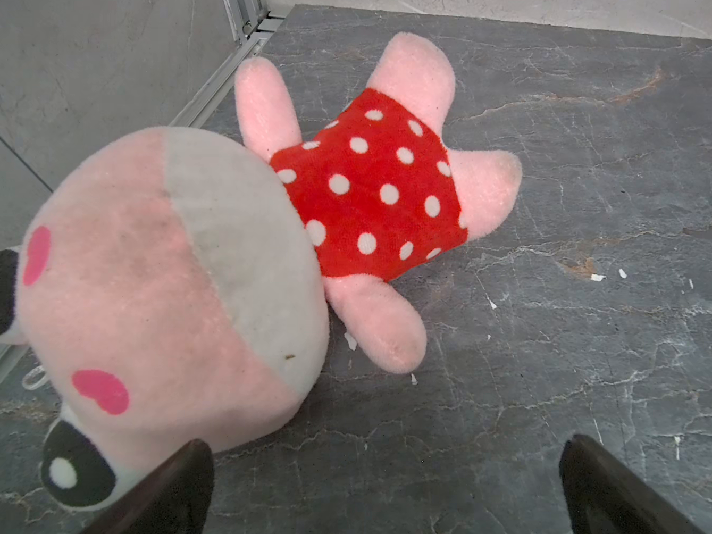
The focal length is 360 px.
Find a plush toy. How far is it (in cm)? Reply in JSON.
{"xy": [182, 260], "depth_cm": 10.1}
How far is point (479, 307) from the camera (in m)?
0.178
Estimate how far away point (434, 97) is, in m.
0.170
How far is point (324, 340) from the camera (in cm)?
13.5
